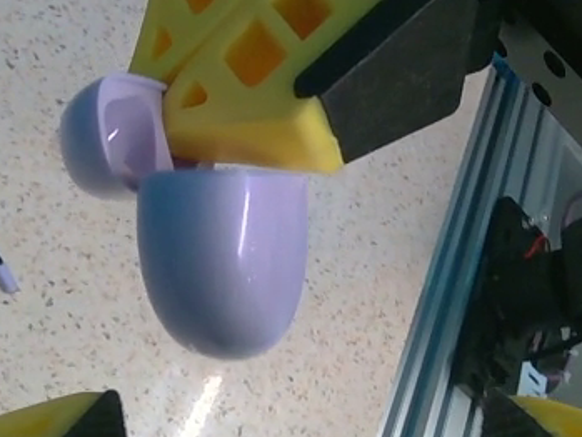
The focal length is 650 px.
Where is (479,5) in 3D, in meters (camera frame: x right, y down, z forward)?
(0.037, -0.042, 0.126)

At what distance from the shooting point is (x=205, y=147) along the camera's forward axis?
4.89 inches

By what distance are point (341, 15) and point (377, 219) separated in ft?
1.302

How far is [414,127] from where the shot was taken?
0.143 meters

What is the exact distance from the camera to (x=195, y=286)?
0.094 metres

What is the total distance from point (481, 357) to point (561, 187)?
0.892 ft

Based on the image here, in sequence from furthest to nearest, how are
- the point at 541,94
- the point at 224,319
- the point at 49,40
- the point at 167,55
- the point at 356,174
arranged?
1. the point at 356,174
2. the point at 49,40
3. the point at 541,94
4. the point at 167,55
5. the point at 224,319

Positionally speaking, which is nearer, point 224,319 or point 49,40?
point 224,319

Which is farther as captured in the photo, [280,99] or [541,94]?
[541,94]

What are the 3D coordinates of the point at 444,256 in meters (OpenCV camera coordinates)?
(0.127, 0.031, 0.537)

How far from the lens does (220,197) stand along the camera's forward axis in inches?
3.65

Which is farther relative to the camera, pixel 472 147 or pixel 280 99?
pixel 472 147

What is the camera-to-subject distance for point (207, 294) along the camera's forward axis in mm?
95

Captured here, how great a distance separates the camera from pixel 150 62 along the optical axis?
0.123 meters

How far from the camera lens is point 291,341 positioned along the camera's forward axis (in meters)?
0.414

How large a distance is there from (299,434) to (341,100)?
32.7cm

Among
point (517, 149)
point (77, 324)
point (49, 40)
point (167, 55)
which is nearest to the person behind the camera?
point (167, 55)

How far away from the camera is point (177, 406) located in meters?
0.355

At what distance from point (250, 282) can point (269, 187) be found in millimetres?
15

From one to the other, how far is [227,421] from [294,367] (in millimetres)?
58

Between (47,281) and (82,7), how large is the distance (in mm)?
165

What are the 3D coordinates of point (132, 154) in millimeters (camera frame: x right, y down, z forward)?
(-27, -11, 109)

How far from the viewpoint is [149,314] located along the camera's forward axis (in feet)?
1.176
